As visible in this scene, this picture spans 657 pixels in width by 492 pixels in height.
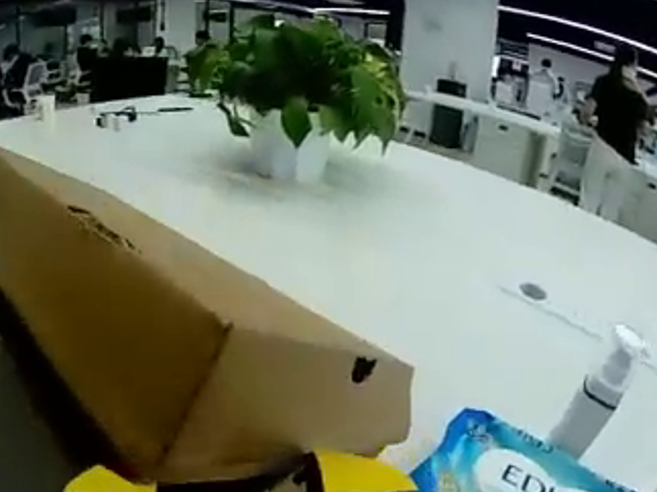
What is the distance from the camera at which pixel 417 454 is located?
0.265 metres

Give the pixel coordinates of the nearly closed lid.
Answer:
(167, 314)

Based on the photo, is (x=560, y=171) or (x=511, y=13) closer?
(x=560, y=171)

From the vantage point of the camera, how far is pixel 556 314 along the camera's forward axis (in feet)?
1.516

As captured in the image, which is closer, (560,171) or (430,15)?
(560,171)

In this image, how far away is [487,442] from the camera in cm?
23.6

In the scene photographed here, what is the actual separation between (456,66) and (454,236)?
530.1cm

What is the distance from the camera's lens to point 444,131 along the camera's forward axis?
4825 mm

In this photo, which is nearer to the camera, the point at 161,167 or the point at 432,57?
the point at 161,167

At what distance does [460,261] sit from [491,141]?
2.735m

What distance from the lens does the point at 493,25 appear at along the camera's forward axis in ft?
15.952

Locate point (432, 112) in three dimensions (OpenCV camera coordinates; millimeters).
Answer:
(1253, -1535, 4756)

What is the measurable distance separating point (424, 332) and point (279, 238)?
0.224 meters

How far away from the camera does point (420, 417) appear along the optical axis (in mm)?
297

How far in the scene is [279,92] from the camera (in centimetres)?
62.7

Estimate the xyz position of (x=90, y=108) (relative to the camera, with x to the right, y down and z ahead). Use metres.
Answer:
(-0.855, -0.528, 1.355)

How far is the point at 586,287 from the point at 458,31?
214.85 inches

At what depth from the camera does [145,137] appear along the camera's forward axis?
97.0cm
